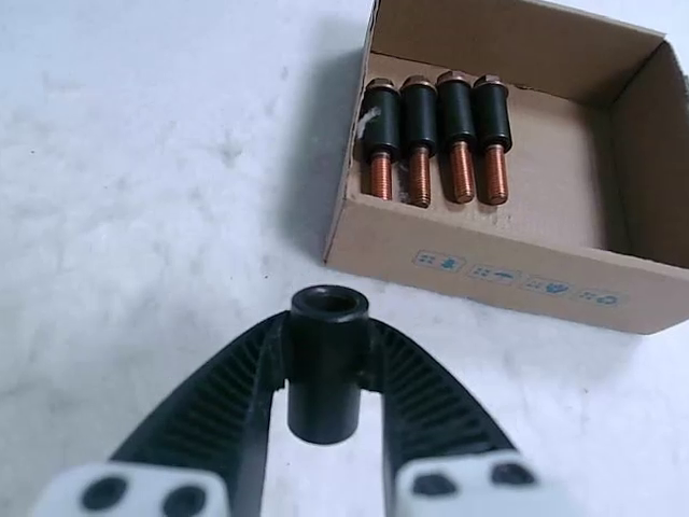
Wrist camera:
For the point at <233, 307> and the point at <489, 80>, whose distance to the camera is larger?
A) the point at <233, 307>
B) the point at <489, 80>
B) the point at <489, 80>
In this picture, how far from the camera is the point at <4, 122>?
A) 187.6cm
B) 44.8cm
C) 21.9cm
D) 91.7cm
C) 21.9cm
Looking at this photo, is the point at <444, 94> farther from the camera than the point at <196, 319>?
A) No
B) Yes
B) Yes
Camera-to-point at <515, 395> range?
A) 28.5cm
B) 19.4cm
B) 19.4cm
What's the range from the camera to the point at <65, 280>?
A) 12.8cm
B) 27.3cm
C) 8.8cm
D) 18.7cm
D) 18.7cm
